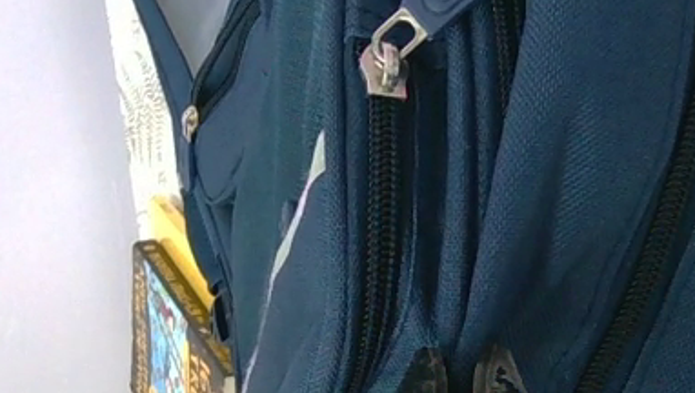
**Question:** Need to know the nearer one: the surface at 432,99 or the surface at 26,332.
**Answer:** The surface at 432,99.

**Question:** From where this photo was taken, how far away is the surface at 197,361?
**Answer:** 49.8 centimetres.

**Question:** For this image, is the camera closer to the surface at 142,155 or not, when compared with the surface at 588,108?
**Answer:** No.

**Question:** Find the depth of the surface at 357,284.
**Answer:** 15.0 centimetres.

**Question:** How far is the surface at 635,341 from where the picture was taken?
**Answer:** 14.7 centimetres.

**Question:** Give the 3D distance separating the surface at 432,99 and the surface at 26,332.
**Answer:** 67.4 centimetres.

